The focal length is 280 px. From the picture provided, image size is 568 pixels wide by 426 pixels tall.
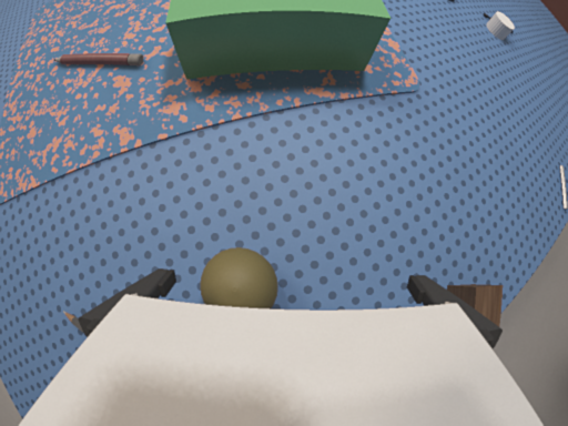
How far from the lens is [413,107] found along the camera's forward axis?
215 mm

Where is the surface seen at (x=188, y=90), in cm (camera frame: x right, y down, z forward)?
(-7.7, -9.8, 20.0)

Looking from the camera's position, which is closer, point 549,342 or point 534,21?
point 534,21

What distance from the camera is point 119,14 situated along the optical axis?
216mm

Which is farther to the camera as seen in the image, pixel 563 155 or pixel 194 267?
pixel 563 155

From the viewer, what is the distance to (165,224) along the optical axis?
0.601 ft

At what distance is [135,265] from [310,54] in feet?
0.665

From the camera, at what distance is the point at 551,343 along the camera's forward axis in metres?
1.076

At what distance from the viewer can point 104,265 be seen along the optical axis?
0.174 meters

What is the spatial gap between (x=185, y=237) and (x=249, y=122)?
96 millimetres

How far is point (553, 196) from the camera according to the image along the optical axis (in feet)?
0.705

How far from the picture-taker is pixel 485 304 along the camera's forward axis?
0.498 feet

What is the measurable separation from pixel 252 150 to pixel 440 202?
15.3 cm

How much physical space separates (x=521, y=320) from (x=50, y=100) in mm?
1949

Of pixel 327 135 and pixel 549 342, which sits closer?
pixel 327 135

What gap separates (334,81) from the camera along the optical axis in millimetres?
210

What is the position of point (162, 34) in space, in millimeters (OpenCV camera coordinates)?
(-115, -169, 211)
